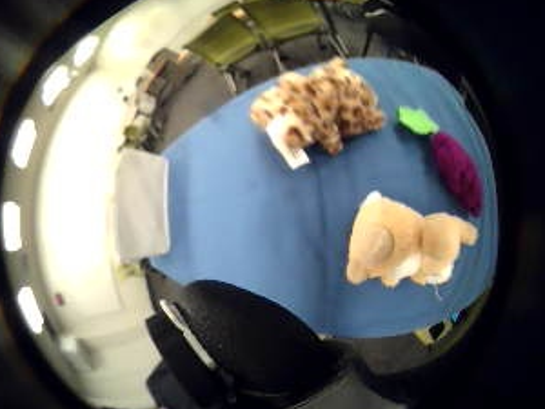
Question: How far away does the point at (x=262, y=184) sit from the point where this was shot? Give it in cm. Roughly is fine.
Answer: 23 cm

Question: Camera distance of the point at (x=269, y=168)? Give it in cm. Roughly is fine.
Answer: 22 cm

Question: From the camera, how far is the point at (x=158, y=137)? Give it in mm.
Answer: 1757 mm

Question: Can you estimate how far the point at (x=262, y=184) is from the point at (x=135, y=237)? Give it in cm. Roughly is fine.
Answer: 36 cm

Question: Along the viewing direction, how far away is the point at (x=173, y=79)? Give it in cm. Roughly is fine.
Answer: 151 cm

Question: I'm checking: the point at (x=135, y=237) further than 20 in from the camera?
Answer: no

